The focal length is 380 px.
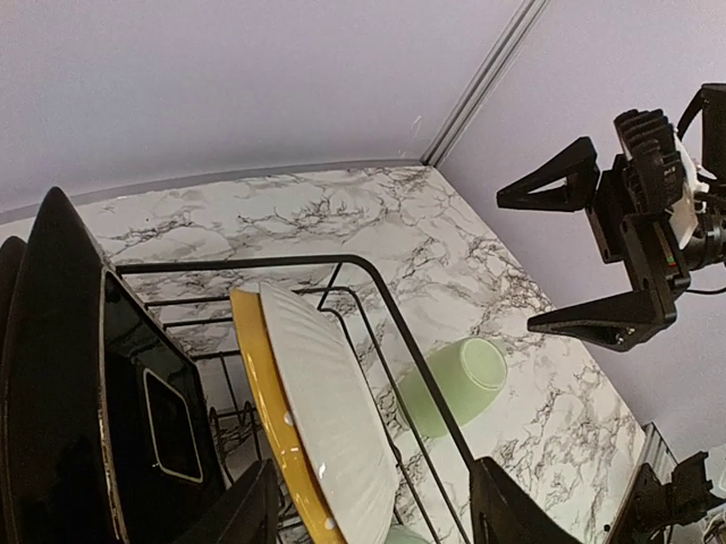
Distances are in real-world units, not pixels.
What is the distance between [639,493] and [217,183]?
783 millimetres

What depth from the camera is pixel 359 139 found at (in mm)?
654

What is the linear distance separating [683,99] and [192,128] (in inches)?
28.95

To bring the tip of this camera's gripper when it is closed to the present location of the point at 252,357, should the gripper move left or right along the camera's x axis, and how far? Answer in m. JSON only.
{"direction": "left", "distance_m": 0.053}

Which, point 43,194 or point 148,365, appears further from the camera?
point 43,194

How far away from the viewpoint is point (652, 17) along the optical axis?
40.9 cm

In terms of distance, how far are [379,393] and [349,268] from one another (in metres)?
0.170

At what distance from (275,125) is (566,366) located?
0.590 meters

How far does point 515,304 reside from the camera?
23.65 inches

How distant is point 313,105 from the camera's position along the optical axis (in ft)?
1.729

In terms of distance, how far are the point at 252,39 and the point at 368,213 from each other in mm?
305

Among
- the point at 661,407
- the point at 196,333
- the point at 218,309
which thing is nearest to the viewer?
the point at 196,333

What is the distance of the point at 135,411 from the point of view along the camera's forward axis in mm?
148

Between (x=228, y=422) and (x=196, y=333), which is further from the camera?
(x=196, y=333)

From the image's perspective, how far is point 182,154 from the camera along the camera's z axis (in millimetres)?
455

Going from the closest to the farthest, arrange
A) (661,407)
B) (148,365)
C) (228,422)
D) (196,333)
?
(148,365)
(228,422)
(196,333)
(661,407)

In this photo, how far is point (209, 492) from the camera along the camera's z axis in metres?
0.194

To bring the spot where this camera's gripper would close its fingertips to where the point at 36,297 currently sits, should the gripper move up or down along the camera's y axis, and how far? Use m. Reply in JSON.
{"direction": "up", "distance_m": 0.046}

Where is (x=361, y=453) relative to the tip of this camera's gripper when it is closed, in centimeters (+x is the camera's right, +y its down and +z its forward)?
(-0.5, 3.0, 7.8)

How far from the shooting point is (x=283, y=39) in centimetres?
40.3

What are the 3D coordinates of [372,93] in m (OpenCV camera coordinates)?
(0.005, -0.302, 0.570)

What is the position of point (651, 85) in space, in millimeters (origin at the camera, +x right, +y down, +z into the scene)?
(462, -319, 454)

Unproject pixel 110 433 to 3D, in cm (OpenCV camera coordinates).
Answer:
(-10.2, 6.0, 11.9)

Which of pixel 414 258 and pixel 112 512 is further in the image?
pixel 414 258

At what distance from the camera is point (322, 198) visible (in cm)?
55.4

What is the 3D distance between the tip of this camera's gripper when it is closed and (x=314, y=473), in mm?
67

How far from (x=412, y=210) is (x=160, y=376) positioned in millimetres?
514
